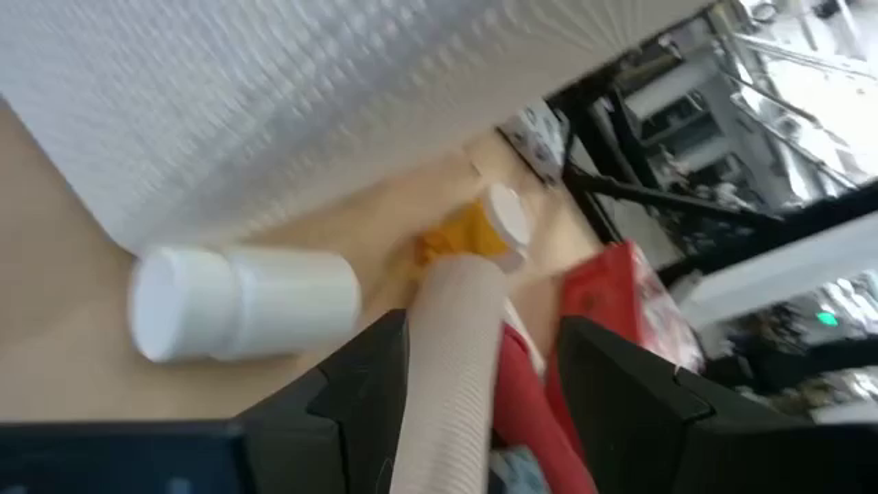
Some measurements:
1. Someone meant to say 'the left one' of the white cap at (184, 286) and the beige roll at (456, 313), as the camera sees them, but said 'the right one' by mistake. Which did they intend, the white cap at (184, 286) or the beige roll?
the white cap
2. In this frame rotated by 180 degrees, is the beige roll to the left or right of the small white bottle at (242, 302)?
left
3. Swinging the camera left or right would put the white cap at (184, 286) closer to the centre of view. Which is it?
left
